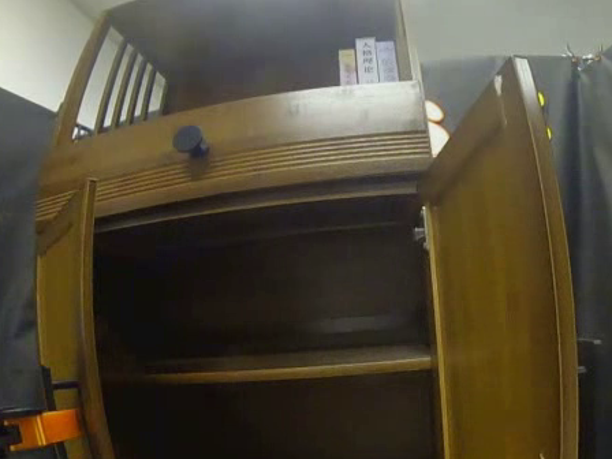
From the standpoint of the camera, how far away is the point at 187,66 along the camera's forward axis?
949 mm

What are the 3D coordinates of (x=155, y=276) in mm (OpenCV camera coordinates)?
(-307, 93, 848)

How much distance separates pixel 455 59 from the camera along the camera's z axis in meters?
1.317

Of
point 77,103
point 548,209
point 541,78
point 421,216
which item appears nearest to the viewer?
point 548,209

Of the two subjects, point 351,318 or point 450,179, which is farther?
point 351,318

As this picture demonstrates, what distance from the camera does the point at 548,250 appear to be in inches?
7.57

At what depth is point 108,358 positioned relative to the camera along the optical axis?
0.656 m

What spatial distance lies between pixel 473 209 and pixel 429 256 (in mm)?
161

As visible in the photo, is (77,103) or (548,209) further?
(77,103)

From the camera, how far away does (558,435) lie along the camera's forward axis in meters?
0.169

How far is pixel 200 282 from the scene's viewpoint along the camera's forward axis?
0.845 metres

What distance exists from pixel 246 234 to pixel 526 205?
543 millimetres

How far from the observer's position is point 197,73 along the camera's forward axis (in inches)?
38.40

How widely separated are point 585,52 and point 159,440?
5.793ft

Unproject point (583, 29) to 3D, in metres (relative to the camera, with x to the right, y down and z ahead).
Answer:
(0.912, -0.905, 1.215)

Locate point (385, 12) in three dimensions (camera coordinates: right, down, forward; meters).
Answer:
(0.128, -0.509, 0.787)

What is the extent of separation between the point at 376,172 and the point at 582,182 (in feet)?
2.842

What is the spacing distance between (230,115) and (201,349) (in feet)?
1.667

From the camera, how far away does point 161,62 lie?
3.029 feet

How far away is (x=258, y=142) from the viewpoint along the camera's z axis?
0.533 meters

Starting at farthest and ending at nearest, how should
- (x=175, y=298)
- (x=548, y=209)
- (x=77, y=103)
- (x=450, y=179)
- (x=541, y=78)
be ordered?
(x=541, y=78) → (x=175, y=298) → (x=77, y=103) → (x=450, y=179) → (x=548, y=209)

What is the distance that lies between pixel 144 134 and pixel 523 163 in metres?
0.507

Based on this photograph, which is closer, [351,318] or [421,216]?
[421,216]
